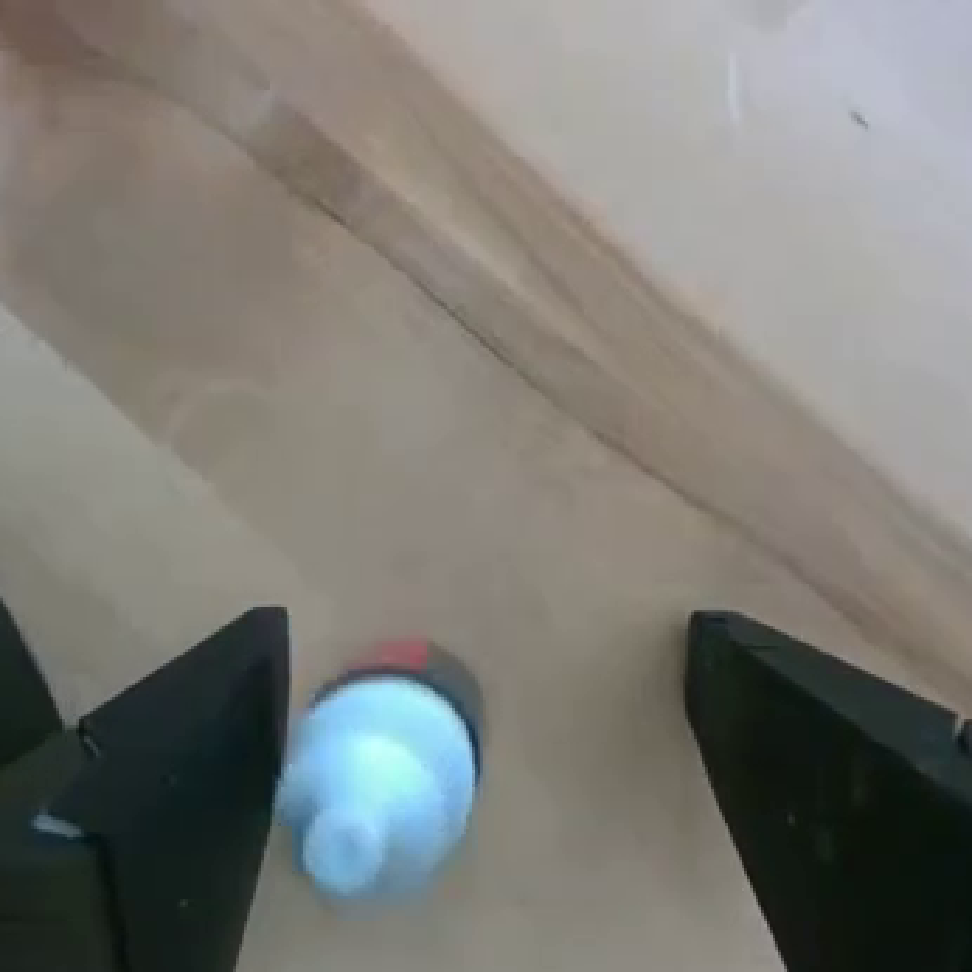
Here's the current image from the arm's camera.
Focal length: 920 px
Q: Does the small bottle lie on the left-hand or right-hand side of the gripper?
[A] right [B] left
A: B
